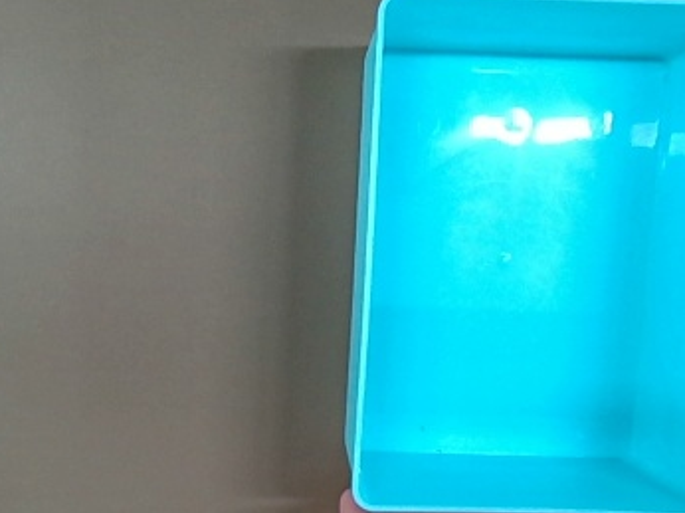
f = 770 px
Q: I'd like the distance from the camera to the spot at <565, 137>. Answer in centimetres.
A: Somewhere near 60 cm.
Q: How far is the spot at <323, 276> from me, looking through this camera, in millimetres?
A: Depth: 572 mm.
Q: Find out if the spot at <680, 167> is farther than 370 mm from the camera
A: yes
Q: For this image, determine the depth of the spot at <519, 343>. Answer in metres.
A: Roughly 0.60 m.
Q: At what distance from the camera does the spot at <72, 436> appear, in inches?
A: The spot at <72, 436> sits about 22 in away.
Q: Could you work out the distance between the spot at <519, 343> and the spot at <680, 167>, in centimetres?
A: They're about 16 cm apart.
